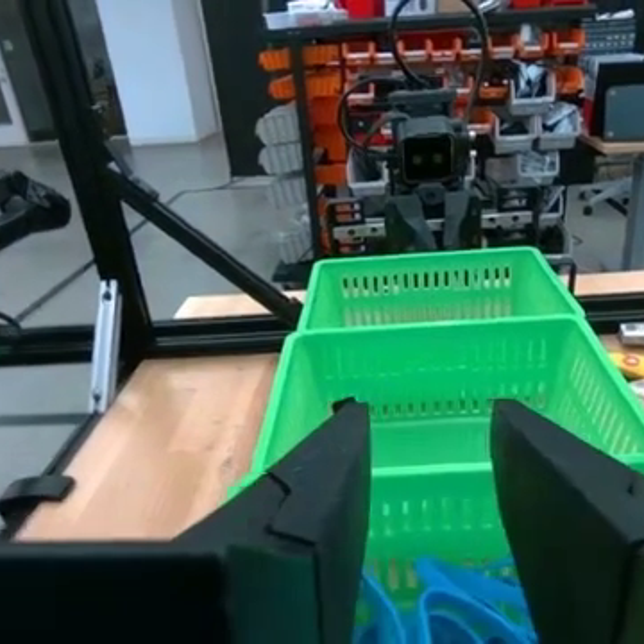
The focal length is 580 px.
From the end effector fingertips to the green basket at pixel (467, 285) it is 11.7 inches.
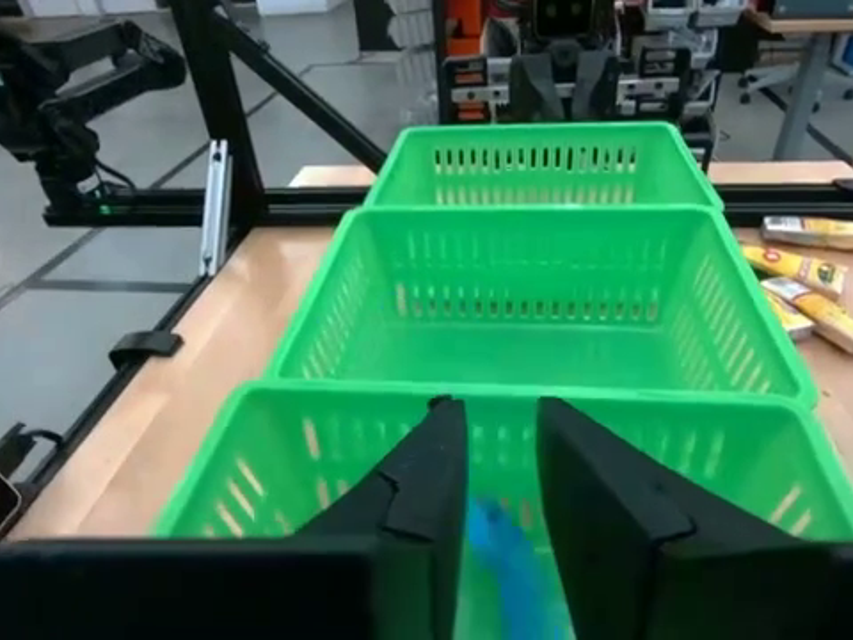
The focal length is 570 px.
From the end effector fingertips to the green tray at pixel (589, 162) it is 10.0 inches.
